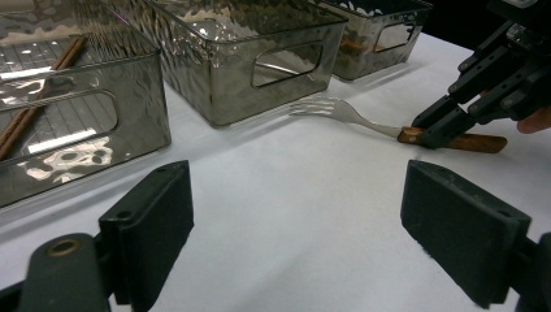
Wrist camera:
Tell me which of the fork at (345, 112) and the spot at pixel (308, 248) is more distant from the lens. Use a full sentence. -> Ranking the fork at (345, 112) and the spot at pixel (308, 248) by depth, the farther comes out as the fork at (345, 112).
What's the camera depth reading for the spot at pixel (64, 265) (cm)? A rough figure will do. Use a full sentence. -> The spot at pixel (64, 265) is at a depth of 5 cm.
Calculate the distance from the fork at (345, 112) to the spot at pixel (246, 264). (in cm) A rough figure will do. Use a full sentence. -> In the real scene, the fork at (345, 112) and the spot at pixel (246, 264) are separated by 18 cm, point to point.
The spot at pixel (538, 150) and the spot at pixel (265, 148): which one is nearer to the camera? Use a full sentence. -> Between the spot at pixel (538, 150) and the spot at pixel (265, 148), the lens is nearest to the spot at pixel (265, 148).
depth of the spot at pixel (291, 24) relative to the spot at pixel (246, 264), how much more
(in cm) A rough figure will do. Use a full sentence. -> Along the viewing axis, the spot at pixel (291, 24) lies beyond the spot at pixel (246, 264) by 18 cm.
